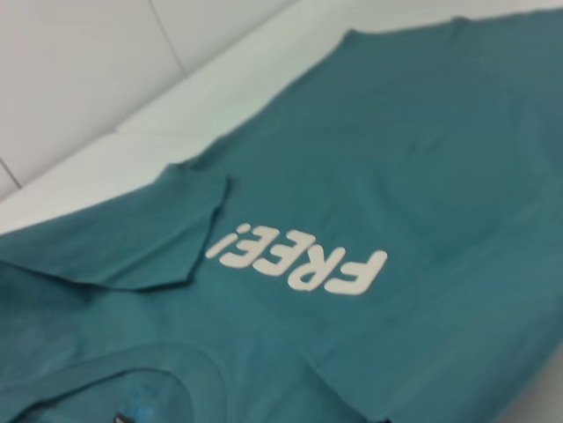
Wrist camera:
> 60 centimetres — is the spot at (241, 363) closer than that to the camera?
yes
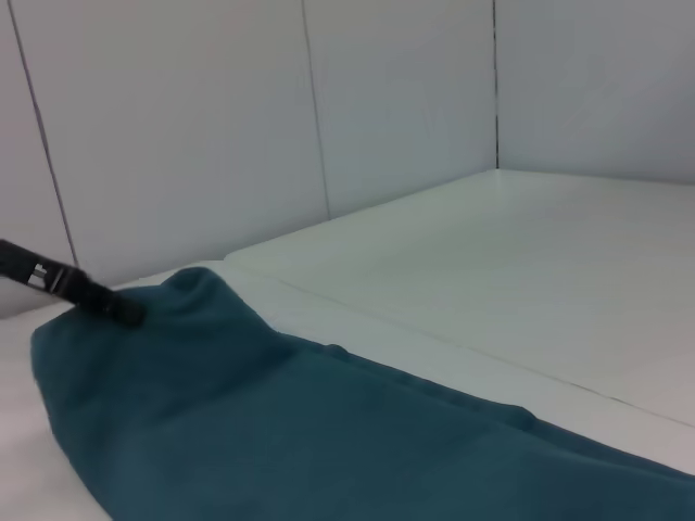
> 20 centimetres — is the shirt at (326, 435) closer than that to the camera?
no
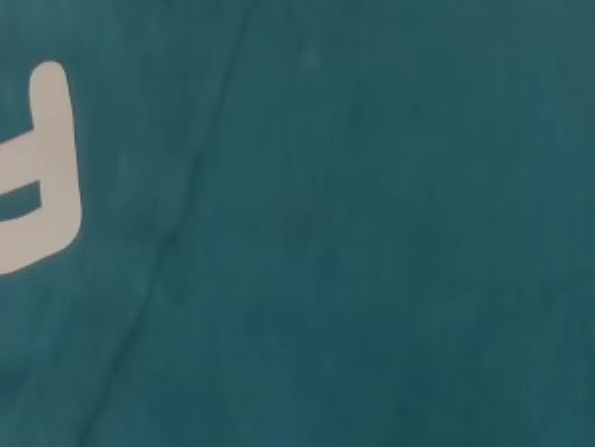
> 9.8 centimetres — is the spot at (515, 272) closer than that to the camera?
no
